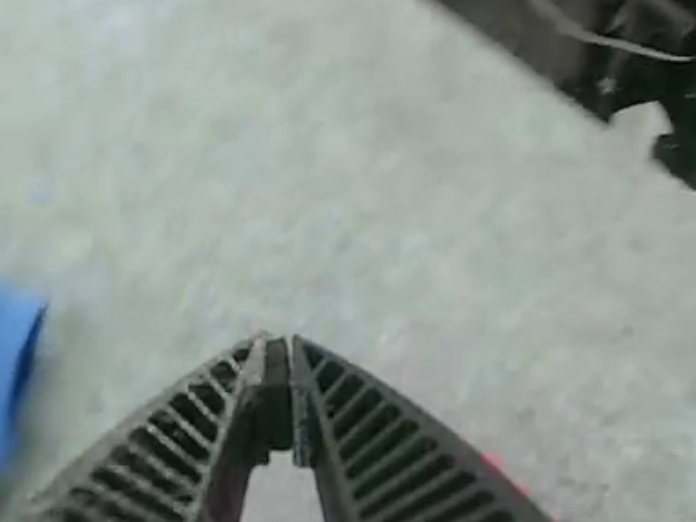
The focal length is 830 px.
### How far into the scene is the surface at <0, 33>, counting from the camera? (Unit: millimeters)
324 mm.

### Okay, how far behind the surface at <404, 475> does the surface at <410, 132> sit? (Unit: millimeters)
280 mm.

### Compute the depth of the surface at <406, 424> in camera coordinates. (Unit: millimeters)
110 mm.

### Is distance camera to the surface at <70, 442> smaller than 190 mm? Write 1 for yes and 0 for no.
0

